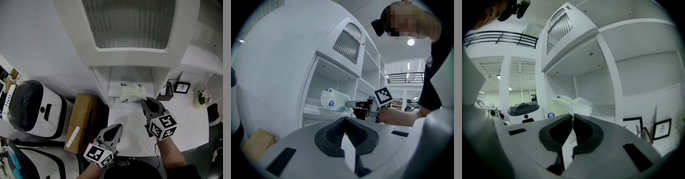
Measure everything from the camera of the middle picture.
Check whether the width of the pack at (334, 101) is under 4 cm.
no
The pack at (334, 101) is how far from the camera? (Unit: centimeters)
Roughly 21.3 cm.
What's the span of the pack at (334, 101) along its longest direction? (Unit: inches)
Maybe 4.9 in.
